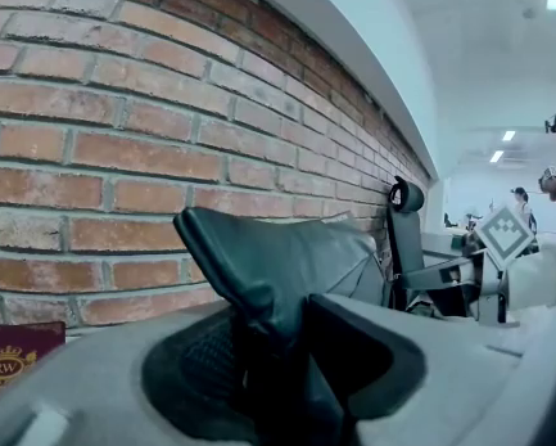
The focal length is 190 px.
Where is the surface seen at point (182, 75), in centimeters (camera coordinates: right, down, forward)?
(-15.9, -23.9, 24.8)

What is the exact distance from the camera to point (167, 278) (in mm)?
290

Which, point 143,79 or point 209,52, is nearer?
point 143,79

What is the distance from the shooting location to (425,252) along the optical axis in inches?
40.48

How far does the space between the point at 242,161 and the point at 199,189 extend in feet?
0.32

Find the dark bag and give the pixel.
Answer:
[285, 253]

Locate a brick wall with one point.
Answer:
(66, 135)

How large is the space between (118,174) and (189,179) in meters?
0.11

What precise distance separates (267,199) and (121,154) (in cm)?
27.5

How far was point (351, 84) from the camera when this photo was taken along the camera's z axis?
1.864ft

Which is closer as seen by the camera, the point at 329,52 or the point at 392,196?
the point at 329,52

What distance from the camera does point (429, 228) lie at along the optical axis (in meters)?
2.05

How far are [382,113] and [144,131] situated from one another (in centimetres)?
97.2

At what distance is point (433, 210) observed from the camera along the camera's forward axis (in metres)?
2.02

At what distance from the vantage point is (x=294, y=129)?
0.43 metres

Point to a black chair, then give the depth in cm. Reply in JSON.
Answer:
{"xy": [402, 217], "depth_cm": 80.1}

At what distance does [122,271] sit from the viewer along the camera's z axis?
0.24 m

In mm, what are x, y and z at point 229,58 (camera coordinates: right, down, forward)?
(-96, -311, 289)

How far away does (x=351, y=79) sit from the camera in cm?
56.5
